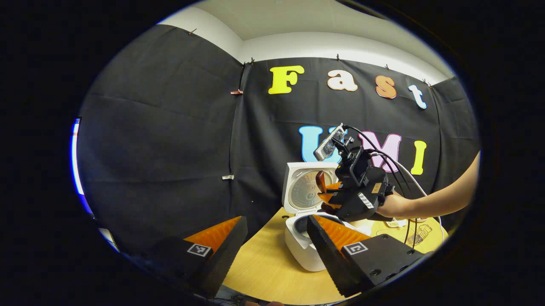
Judging by eye, the spot at (262,112) is 99.2cm from the camera.
The segment joining the spot at (300,94) and the spot at (262,112) has a length of 33.1cm.
The spot at (265,155) and the spot at (217,59) are 93.9cm apart.
The image puts the spot at (258,158) at a depth of 101.7cm.
The distance from the camera to the spot at (217,59) is 72.9cm.
In camera coordinates, the spot at (265,155) has a depth of 99.0cm.
